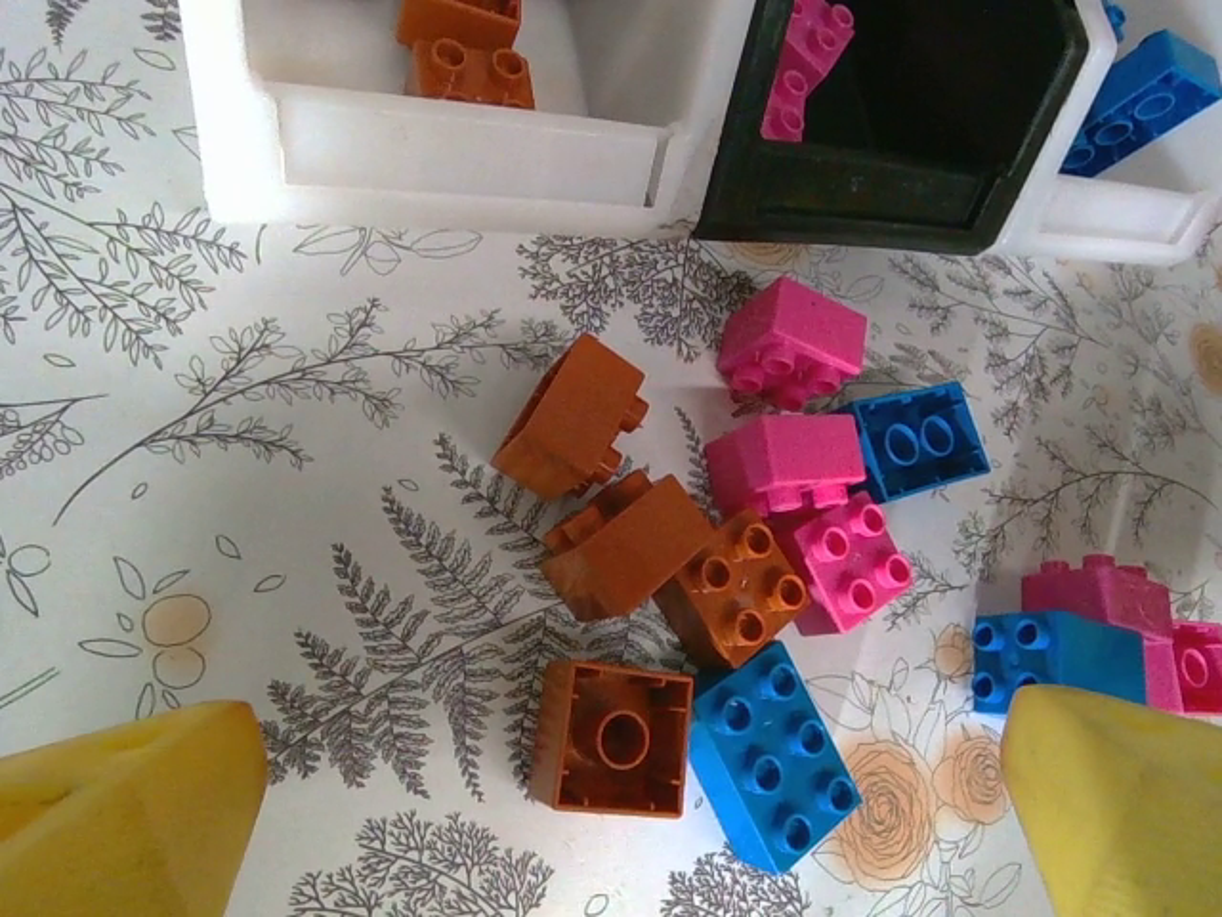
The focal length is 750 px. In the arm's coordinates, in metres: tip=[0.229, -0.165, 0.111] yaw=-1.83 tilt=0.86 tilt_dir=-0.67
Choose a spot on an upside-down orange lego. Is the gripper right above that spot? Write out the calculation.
Upside-down orange lego: pixel (611, 740)
Spot straight below the gripper: (461, 721)
Gap right in the picture ≈ 0.032 m
Gap up in the picture ≈ -0.005 m
Picture right, in the arm's axes = (cos(yaw), sin(yaw)) = (cos(-1.83), sin(-1.83)) = (-0.256, -0.967)
Picture up, in the arm's axes = (-sin(yaw), cos(yaw)) = (0.967, -0.256)
Move = gap right × picture right + gap up × picture up = 0.032 × (-0.256, -0.967) + (-0.005) × (0.967, -0.256) = (-0.013, -0.030) m
Goal = tip + move = (0.229, -0.165) + (-0.013, -0.030) = (0.216, -0.195) m
Distance to move = √((-0.013)² + (-0.030)²) = 0.033 m
Lined up (within 0.02 m)? 0.033 ≥ 0.02, so no
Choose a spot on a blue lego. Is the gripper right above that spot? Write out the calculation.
Blue lego: pixel (772, 755)
Spot straight below the gripper: (461, 721)
Gap right in the picture ≈ 0.072 m
Gap up in the picture ≈ -0.009 m
Picture right, in the arm's axes = (cos(yaw), sin(yaw)) = (cos(-1.83), sin(-1.83)) = (-0.256, -0.967)
Picture up, in the arm's axes = (-sin(yaw), cos(yaw)) = (0.967, -0.256)
Move = gap right × picture right + gap up × picture up = 0.072 × (-0.256, -0.967) + (-0.009) × (0.967, -0.256) = (-0.027, -0.067) m
Goal = tip + move = (0.229, -0.165) + (-0.027, -0.067) = (0.202, -0.232) m
Distance to move = √((-0.027)² + (-0.067)²) = 0.072 m
Lined up (within 0.02 m)? 0.072 ≥ 0.02, so no
